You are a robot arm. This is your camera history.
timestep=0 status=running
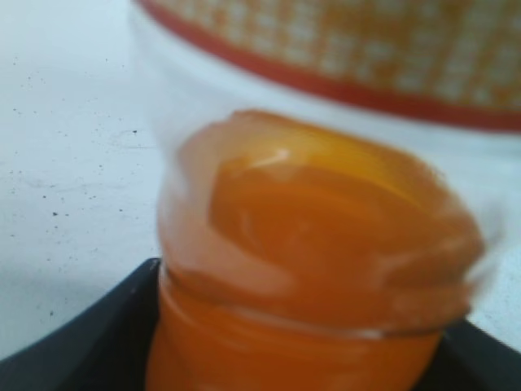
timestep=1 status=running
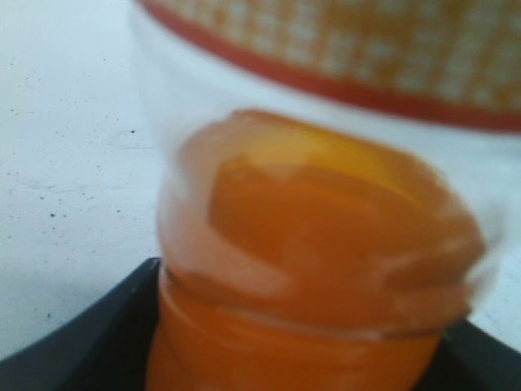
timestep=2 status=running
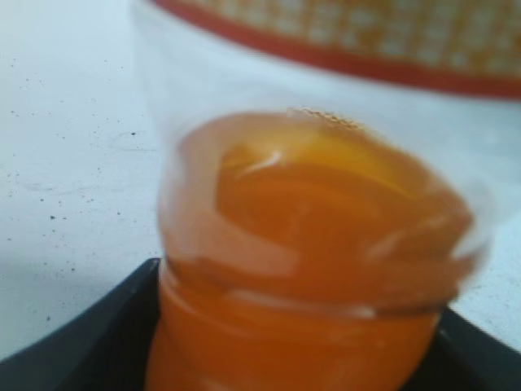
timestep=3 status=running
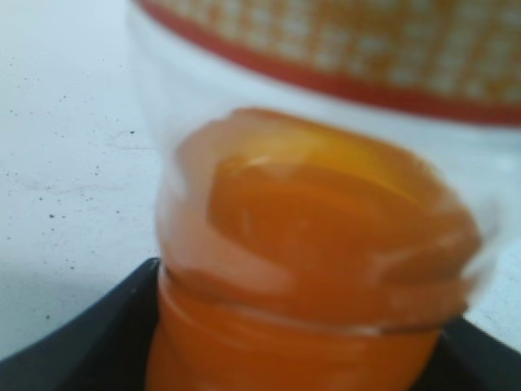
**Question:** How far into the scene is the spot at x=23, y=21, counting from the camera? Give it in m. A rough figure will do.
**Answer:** 0.34 m

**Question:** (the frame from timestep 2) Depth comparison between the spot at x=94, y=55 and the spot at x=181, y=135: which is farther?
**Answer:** the spot at x=94, y=55

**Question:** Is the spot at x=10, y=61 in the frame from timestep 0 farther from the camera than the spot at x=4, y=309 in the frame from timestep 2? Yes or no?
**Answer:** yes

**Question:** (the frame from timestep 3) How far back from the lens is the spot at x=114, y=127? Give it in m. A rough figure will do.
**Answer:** 0.26 m

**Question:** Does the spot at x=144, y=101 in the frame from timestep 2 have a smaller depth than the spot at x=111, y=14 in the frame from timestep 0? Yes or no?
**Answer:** yes

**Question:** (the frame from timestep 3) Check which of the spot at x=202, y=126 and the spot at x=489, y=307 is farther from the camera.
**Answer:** the spot at x=202, y=126

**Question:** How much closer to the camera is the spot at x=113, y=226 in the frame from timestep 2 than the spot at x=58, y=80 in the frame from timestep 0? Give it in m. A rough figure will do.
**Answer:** 0.08 m

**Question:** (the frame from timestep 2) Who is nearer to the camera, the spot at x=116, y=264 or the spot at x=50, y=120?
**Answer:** the spot at x=116, y=264

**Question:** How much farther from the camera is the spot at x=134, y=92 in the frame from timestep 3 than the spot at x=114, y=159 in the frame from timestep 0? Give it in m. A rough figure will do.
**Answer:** 0.06 m

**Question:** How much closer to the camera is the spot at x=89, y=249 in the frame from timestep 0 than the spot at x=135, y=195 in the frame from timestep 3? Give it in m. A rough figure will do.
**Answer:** 0.03 m

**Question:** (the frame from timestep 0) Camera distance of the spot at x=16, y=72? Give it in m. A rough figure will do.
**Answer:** 0.28 m

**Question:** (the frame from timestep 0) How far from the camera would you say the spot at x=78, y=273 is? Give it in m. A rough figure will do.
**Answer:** 0.18 m

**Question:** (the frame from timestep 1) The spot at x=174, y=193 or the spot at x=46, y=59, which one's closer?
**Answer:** the spot at x=174, y=193

